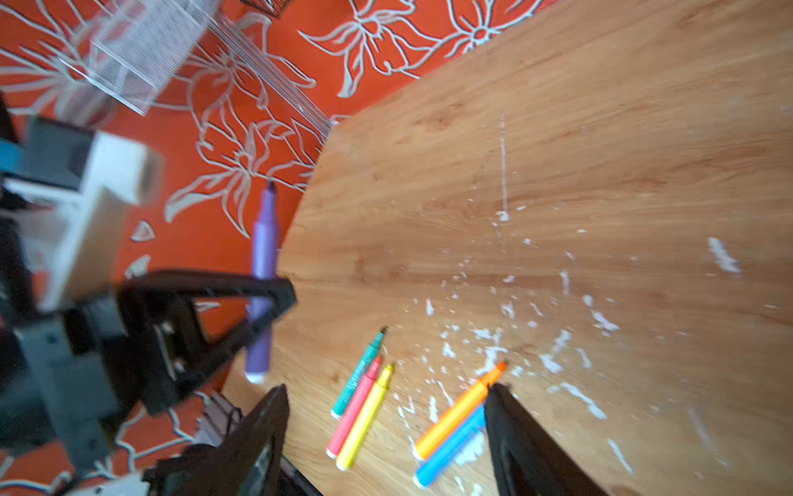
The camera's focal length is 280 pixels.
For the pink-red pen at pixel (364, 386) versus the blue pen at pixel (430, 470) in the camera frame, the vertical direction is up.
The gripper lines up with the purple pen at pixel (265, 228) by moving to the left.
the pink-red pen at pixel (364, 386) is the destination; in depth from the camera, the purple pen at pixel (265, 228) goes farther
